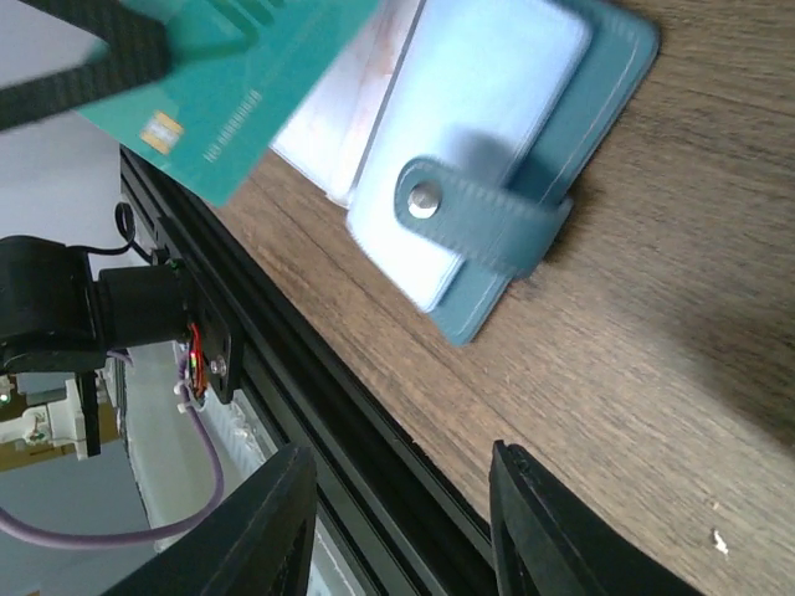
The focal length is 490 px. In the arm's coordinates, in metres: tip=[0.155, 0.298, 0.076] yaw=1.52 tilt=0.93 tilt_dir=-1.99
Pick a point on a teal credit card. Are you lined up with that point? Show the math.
Teal credit card: pixel (250, 56)
Spot straight below the gripper: (585, 400)
Error right in the image ≈ -0.077 m
Error up in the image ≈ 0.098 m
Image right, in the arm's axes = (cos(yaw), sin(yaw)) = (cos(1.52), sin(1.52)) = (0.051, 0.999)
Image up, in the arm's axes = (-sin(yaw), cos(yaw)) = (-0.999, 0.051)
Move = error right · image right + error up · image up = -0.077 · (0.051, 0.999) + 0.098 · (-0.999, 0.051) = (-0.102, -0.072) m
New position = tip + move = (0.155, 0.298) + (-0.102, -0.072) = (0.053, 0.226) m
Distance to move = √((-0.102)² + (-0.072)²) = 0.125 m
Lined up (within 0.02 m)? 0.125 ≥ 0.02, so no
